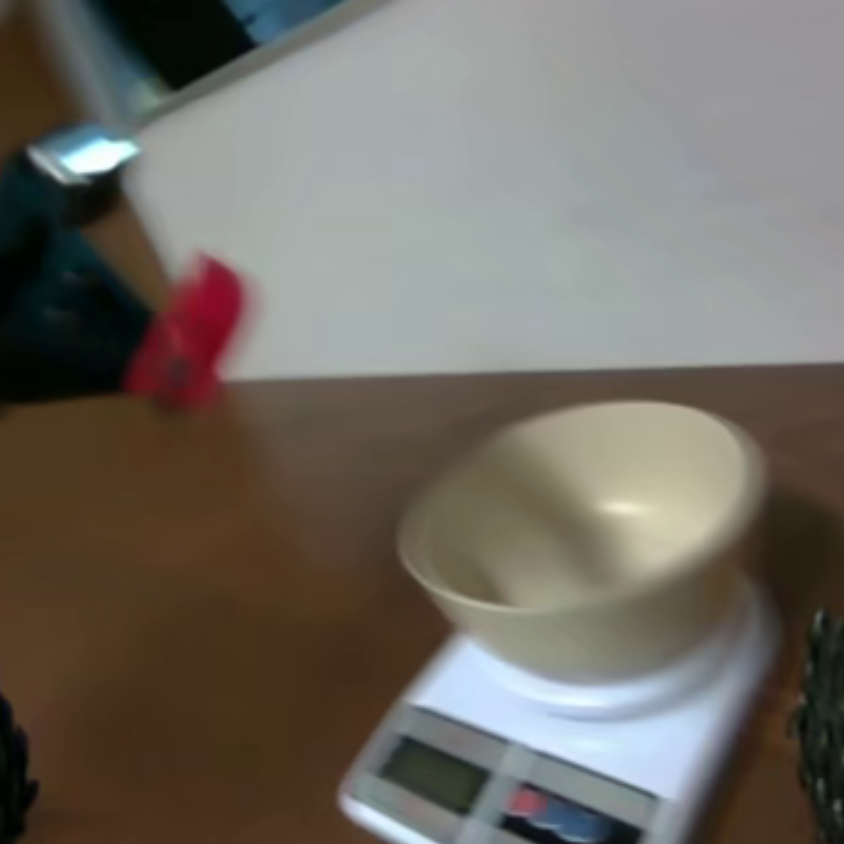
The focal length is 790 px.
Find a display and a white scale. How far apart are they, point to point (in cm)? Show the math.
Display: at (431, 774), depth ≈ 36.8 cm
White scale: at (524, 777), depth ≈ 34.5 cm
Offset across the image ≈ 4.0 cm
Depth offset = 36.8 - 34.5 = 2.3 cm
Total distance = sqrt(offset across the image^2 + depth offset^2) = sqrt(4.0^2 + 2.3^2) = 4.6 cm
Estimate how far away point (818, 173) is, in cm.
52.5
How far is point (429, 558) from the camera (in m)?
0.39
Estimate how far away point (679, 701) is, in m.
0.34
